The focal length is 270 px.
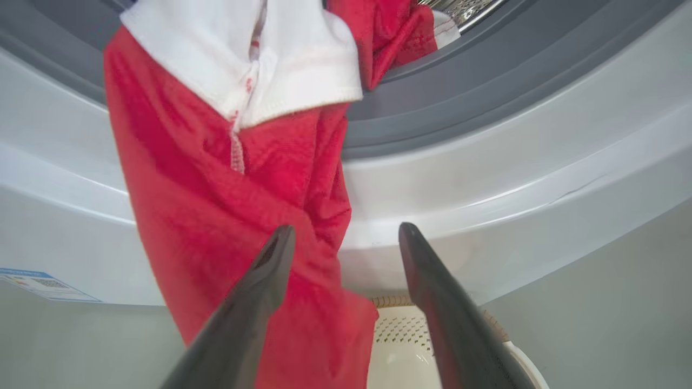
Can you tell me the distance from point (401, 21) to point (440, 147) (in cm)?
8.2

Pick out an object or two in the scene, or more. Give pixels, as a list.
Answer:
- garment [216,205]
- grey rubber ring [432,92]
- basket [400,346]

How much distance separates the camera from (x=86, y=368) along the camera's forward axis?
32.0 centimetres

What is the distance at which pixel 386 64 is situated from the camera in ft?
0.528

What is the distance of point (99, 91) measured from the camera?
0.429 feet

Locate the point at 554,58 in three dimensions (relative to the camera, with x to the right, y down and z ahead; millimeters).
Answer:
(101, -75, 122)

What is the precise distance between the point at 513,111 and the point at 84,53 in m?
0.227

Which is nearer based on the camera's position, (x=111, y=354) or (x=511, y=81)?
(x=511, y=81)

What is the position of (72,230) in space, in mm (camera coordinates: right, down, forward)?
(-218, 14, 200)

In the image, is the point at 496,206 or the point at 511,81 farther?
the point at 496,206

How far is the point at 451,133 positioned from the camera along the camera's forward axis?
162 millimetres

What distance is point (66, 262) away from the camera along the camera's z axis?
25.8cm

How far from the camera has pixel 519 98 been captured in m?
0.142

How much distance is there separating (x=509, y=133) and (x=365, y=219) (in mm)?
119

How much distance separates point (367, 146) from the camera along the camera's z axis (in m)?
0.170

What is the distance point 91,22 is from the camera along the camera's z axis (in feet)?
0.413

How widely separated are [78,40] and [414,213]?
8.90 inches

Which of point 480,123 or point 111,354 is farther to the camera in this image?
point 111,354
